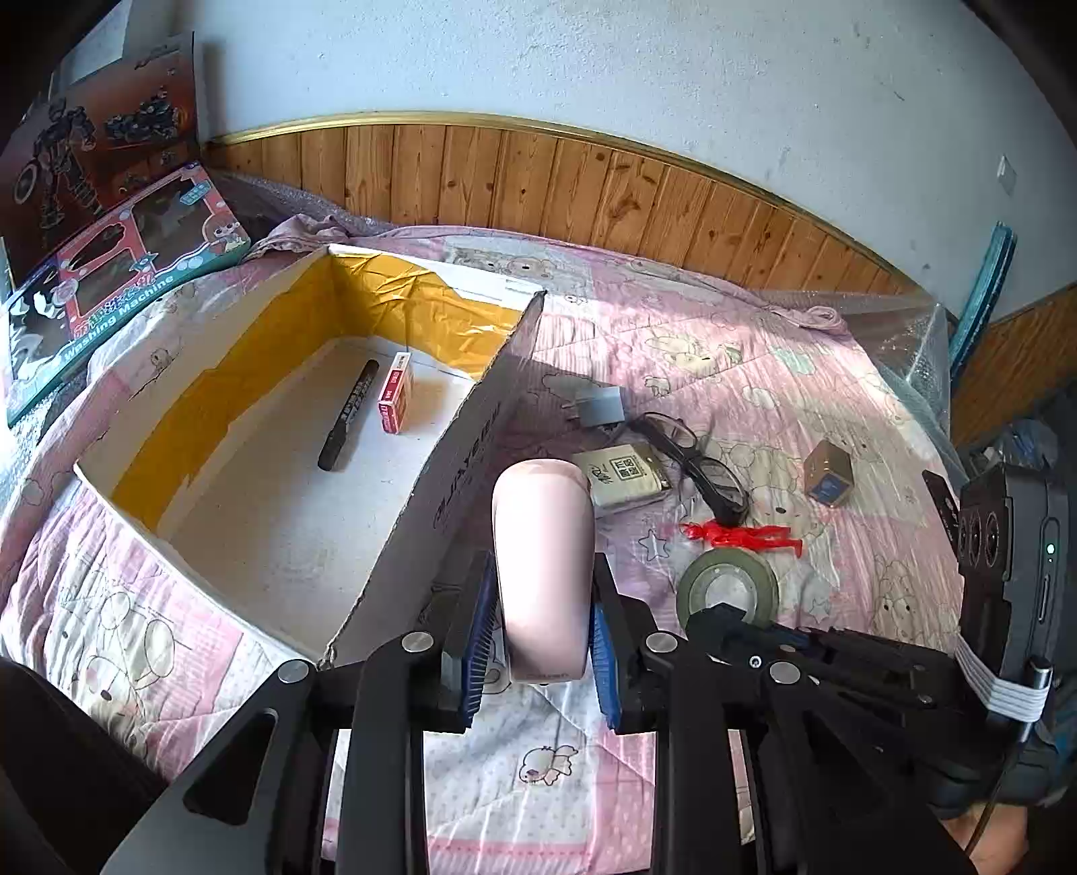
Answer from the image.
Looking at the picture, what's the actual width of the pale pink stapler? 2.3 centimeters
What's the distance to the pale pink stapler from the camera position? 9.3 centimeters
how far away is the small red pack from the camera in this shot 33.2 centimeters
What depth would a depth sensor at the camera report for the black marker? 33.6 centimeters
